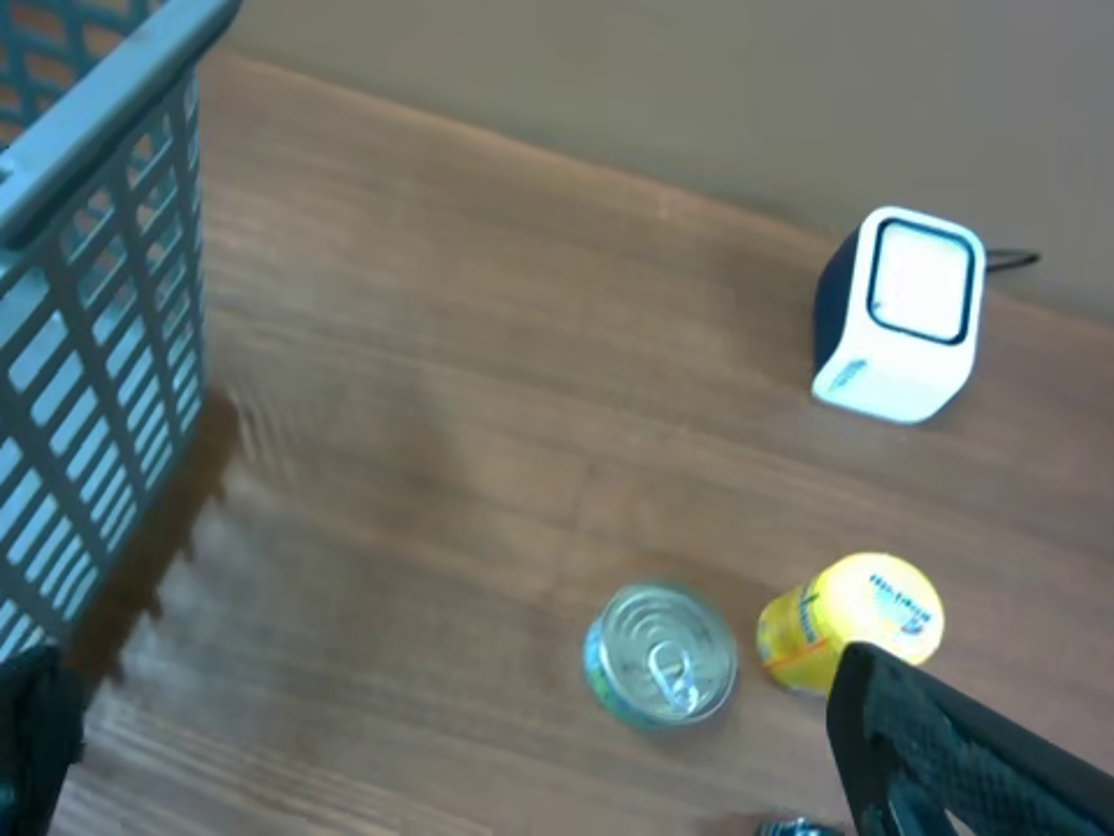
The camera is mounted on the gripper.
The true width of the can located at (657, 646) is 8.0 centimetres.
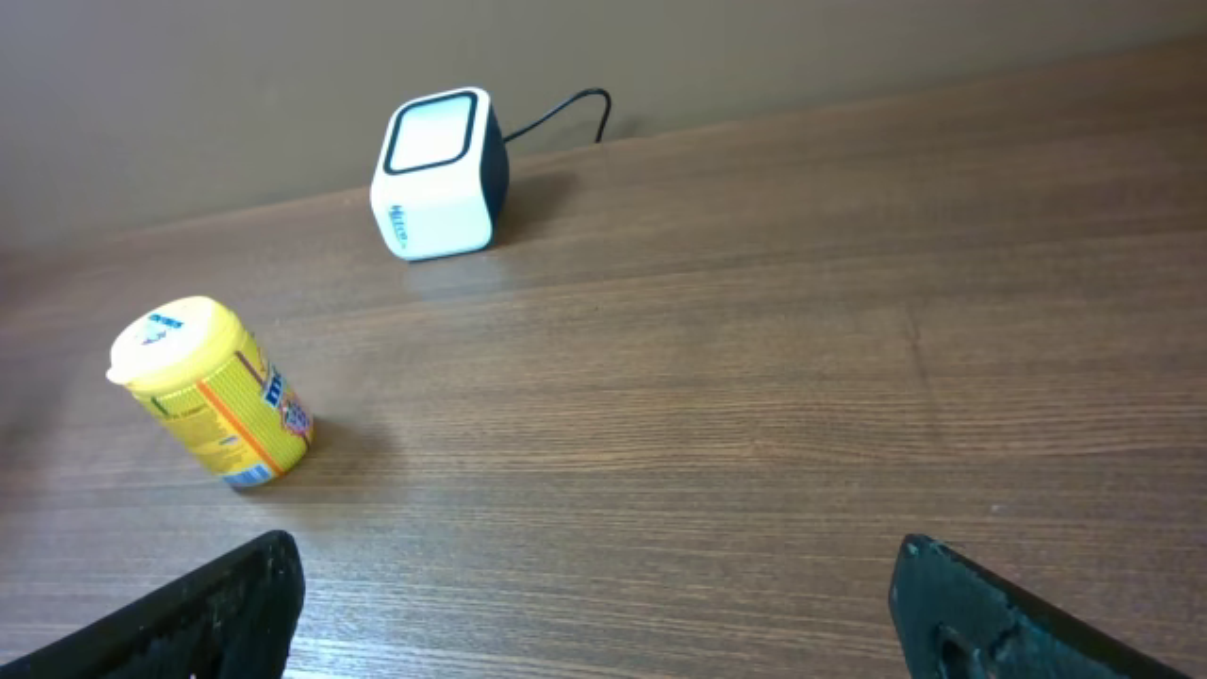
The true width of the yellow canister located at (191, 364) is 6.0 centimetres.
